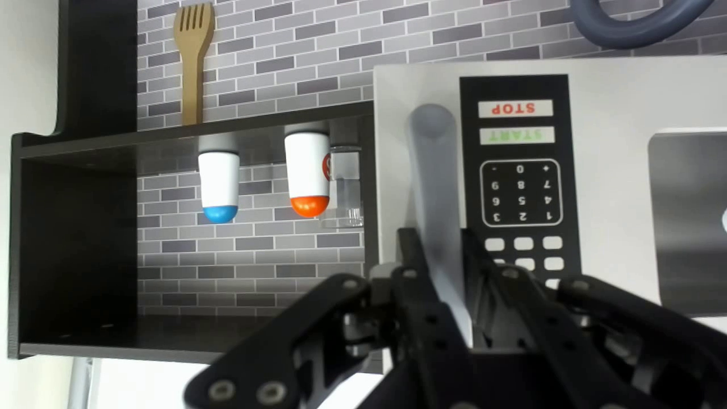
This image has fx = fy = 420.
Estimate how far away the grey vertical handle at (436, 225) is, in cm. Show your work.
Real span ≈ 1.6 cm
Edges: (416, 227), (459, 224)
Apparent span = √((459 − 416)² + (227 − 224)²) = 43 px
Distance from the camera = focal length × real span ÷ apparent span = 420 × 1.6 ÷ 43 = 15.6 cm
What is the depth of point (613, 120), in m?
0.180
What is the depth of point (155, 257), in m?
0.454
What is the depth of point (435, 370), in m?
0.079
